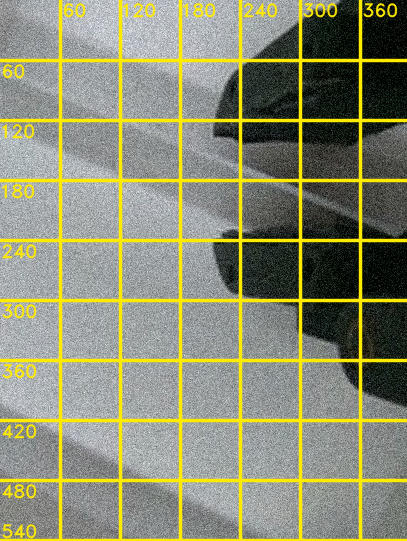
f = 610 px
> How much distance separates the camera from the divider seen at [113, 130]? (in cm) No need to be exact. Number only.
12
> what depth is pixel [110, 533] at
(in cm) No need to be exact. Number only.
12
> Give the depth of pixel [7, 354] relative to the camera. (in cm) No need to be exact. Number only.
13
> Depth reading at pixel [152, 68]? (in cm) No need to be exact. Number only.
12
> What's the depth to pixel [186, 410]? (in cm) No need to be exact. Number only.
12
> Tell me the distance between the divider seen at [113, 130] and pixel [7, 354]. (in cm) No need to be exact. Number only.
5
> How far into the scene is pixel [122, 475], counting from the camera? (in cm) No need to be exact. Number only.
13
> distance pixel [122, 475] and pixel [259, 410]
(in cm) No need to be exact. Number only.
3
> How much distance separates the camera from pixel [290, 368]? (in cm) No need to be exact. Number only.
12
